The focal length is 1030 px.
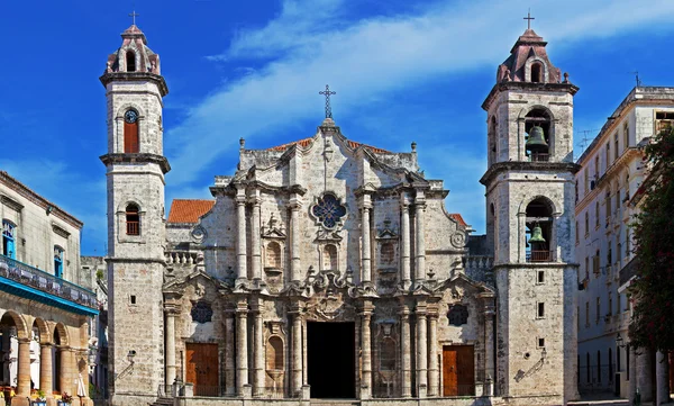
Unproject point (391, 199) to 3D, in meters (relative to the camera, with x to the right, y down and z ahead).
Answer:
(2.34, -0.14, 44.25)

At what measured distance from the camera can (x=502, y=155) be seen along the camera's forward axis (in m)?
42.9

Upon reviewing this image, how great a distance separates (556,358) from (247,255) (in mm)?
13337

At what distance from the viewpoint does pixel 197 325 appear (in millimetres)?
42625

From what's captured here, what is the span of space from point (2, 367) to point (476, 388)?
770 inches

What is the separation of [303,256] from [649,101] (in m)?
16.3

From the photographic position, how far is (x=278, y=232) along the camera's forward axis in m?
43.6

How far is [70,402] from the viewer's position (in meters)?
39.4

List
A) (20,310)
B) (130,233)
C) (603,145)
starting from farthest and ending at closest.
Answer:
1. (603,145)
2. (130,233)
3. (20,310)

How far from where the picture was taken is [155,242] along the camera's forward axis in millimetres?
41750

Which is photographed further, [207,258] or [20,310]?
[207,258]

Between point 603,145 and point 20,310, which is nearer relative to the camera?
point 20,310

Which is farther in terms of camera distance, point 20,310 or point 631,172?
point 631,172

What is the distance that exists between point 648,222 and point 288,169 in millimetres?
18851

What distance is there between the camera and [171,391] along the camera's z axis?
134 ft

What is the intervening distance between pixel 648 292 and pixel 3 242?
76.4ft

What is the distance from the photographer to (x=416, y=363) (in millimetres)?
42531

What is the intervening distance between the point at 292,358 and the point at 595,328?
55.8ft

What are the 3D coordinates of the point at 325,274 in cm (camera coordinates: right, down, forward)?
(-50, 303, 4350)

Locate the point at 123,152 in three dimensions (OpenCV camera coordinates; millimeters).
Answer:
(-8727, -2061, 42031)

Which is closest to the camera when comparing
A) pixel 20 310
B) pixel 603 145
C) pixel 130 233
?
pixel 20 310

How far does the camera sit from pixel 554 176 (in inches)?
1684

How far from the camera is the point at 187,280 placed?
139ft
